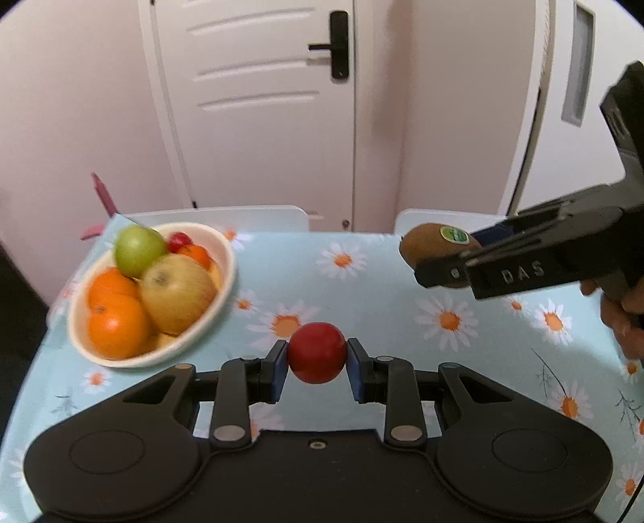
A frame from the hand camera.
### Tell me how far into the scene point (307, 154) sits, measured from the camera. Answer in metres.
~1.178 m.

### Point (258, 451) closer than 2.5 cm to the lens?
No.

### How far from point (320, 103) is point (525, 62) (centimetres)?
~90.1 cm.

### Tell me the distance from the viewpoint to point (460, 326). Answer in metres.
~0.263 m.

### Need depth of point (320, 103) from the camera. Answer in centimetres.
~101.2 cm.

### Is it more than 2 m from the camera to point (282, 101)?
No.

